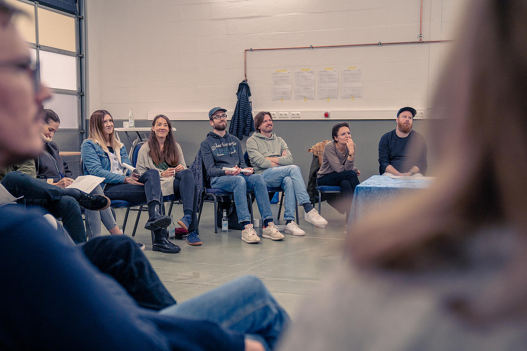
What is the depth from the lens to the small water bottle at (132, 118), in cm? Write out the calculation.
Opposite edges: (130, 108), (131, 127)
Real size across the line of sight ~ 29.1 cm
Apparent size = sqrt((131 - 130)**2 + (127 - 108)**2) = 19 px
Focal length ~ 420 px
Depth = focal length * real size / apparent size = 420 * 29.1 / 19 = 643.3 cm
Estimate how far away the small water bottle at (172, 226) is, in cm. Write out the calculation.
Opposite edges: (171, 214), (171, 238)
Real size across the line of sight ~ 23.0 cm
Apparent size = 238 - 214 = 24 px
Depth = focal length * real size / apparent size = 420 * 23.0 / 24 = 402.5 cm
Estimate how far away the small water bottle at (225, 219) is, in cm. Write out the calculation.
Opposite edges: (225, 208), (224, 232)
Real size across the line of sight ~ 23.1 cm
Apparent size = sqrt((225 - 224)**2 + (232 - 208)**2) = 24 px
Depth = focal length * real size / apparent size = 420 * 23.1 / 24 = 404.2 cm
